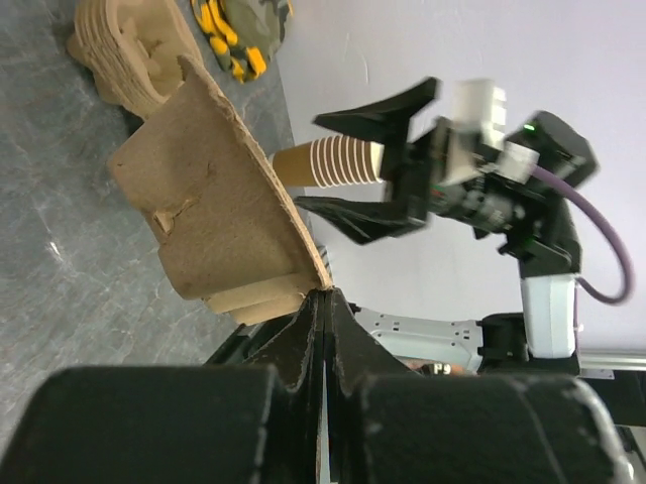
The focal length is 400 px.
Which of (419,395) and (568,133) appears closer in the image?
(419,395)

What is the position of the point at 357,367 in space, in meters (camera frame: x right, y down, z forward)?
(0.006, 0.024, 0.075)

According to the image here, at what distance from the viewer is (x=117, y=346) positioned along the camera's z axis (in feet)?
1.290

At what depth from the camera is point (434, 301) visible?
0.924 metres

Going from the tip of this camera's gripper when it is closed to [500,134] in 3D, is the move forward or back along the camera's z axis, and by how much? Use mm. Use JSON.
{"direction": "forward", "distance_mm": 123}

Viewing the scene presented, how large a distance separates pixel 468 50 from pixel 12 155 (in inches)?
27.98

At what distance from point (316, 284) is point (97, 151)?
347mm

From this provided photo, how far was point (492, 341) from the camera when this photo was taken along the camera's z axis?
564 millimetres

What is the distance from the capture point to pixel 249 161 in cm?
13.5

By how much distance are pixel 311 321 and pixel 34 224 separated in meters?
0.329

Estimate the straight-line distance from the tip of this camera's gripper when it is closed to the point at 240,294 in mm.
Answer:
34

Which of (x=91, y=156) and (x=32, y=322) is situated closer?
(x=32, y=322)

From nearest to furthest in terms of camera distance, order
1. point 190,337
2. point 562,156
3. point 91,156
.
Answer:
point 562,156 < point 91,156 < point 190,337

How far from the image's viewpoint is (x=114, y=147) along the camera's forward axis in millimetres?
405

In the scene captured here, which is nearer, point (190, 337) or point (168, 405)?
point (168, 405)

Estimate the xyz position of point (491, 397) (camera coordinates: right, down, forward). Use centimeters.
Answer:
(1.3, 1.3, 3.3)

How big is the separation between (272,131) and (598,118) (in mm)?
588

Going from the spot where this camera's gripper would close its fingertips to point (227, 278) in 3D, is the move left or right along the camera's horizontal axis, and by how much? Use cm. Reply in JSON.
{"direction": "left", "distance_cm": 3.7}

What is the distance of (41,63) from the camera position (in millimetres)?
341

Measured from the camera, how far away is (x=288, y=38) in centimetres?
80.3

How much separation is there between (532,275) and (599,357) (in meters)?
0.607

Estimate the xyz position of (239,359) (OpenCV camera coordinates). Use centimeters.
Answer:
(-13.2, 17.2, 58.5)

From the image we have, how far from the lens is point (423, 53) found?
2.440ft

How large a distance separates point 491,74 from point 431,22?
0.145m

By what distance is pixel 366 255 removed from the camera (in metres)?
0.934

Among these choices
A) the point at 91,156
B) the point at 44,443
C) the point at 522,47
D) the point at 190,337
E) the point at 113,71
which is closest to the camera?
the point at 44,443

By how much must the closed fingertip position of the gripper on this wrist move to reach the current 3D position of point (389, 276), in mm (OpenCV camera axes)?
(144, 60, 787)
